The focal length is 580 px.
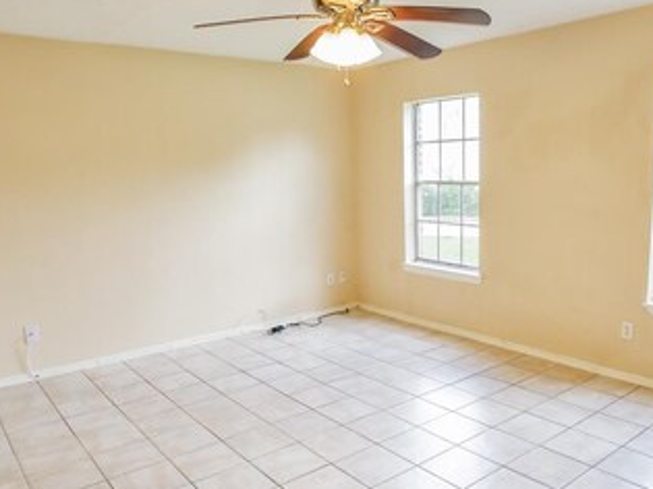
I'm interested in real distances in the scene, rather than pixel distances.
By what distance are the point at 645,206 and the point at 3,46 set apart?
4344 mm

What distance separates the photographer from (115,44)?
449 cm

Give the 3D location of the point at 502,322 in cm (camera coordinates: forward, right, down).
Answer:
(466, 146, 65)

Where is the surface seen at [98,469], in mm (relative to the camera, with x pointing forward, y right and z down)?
(3059, -1156, 1160)

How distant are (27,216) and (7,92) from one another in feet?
2.75

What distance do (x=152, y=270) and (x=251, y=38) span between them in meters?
1.97

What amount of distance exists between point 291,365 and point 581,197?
246cm

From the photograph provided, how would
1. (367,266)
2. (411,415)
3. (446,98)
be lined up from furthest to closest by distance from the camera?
(367,266) > (446,98) > (411,415)

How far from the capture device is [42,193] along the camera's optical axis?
433cm

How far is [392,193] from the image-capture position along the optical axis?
5.54 m

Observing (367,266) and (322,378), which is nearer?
(322,378)

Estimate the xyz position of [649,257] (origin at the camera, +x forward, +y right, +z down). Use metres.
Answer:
(3.61, 2.10, 0.09)

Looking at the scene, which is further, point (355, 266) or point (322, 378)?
point (355, 266)

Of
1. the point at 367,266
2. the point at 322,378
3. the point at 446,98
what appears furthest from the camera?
the point at 367,266

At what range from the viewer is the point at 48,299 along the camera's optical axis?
4404mm

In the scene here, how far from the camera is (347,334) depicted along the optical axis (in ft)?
17.1

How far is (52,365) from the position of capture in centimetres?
444

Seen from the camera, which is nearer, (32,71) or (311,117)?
(32,71)

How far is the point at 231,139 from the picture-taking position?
16.8 feet

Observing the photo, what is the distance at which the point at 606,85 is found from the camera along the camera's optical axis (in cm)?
373

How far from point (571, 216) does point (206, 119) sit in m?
3.01

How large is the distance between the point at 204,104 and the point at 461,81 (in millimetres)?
2122

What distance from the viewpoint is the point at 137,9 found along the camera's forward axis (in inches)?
140
